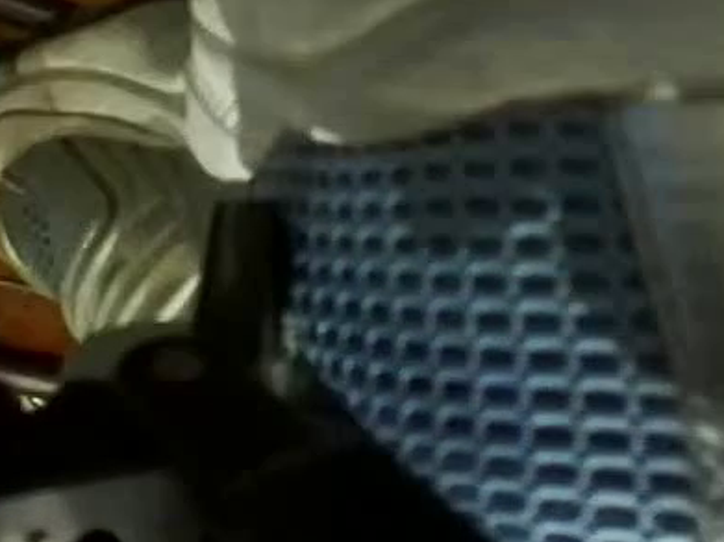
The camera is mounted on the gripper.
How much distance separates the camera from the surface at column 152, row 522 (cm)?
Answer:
I'd estimate 12.0 cm.
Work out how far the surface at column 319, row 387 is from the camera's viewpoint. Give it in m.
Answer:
About 0.142 m from the camera.
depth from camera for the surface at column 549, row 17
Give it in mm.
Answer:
That's 123 mm.
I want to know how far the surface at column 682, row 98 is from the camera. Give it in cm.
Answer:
About 12.2 cm from the camera.
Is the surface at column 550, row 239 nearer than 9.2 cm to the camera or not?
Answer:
No.
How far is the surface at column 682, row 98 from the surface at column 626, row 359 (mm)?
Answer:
About 24 mm, straight-line.
